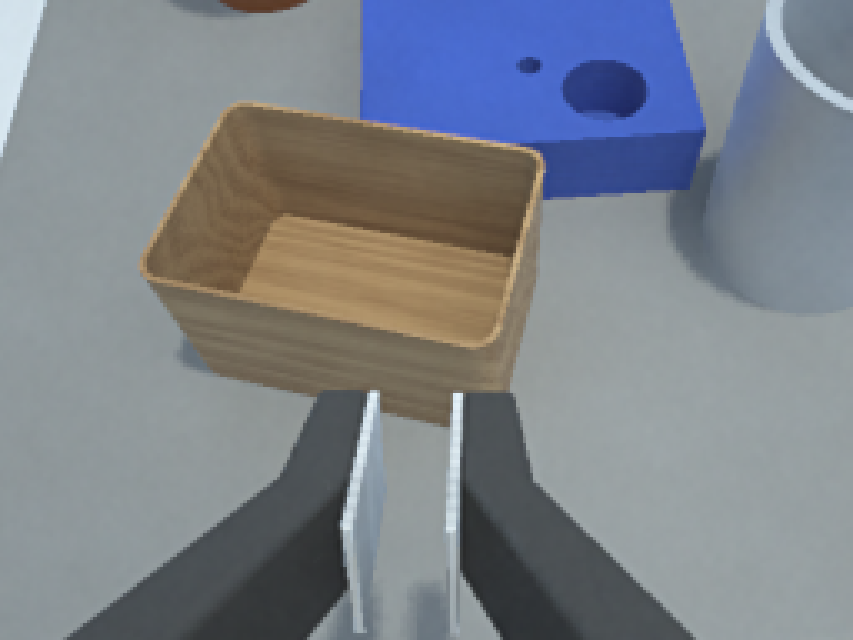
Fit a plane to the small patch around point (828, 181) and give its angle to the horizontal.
about 89°

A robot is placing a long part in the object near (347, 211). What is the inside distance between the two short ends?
about 11 centimeters

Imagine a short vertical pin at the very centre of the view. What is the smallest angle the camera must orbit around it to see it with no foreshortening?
about 60°

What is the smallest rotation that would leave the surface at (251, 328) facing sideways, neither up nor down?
about 0°

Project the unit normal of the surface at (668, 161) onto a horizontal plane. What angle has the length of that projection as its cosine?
about 0°

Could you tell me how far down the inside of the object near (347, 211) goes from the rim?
about 6 centimeters

